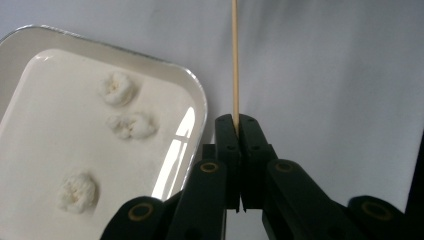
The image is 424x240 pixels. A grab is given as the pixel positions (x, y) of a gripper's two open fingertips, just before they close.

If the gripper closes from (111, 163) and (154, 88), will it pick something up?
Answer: Yes

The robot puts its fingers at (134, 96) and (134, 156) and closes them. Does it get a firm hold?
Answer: No

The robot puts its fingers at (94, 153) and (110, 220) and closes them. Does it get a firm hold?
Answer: No

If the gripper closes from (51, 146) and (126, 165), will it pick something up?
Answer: No

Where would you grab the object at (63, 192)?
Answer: [[75, 158], [87, 227]]

